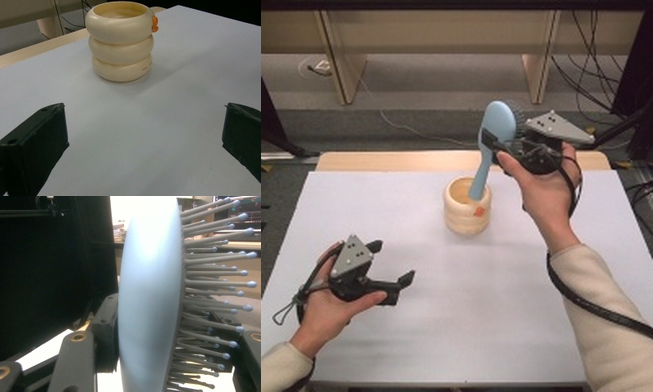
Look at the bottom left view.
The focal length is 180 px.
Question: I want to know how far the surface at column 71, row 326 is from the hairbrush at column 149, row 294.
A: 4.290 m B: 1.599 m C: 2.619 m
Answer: B

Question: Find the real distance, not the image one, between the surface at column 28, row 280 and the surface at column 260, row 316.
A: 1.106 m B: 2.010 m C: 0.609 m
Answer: B

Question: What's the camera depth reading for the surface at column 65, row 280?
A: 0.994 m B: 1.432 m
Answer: B

